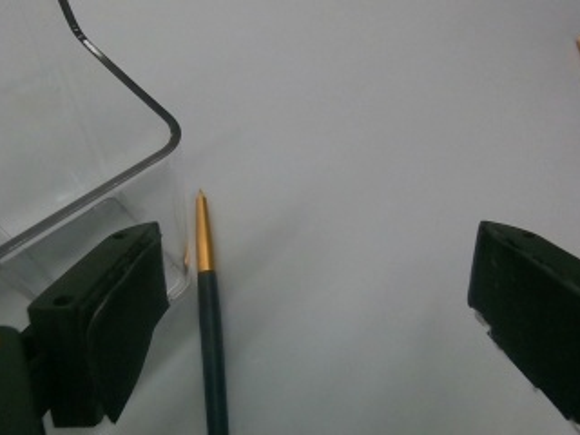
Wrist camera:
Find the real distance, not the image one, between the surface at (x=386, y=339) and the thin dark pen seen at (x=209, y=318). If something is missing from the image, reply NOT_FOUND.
~2.8 inches
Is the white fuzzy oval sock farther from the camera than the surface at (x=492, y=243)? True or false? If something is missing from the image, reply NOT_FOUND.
NOT_FOUND
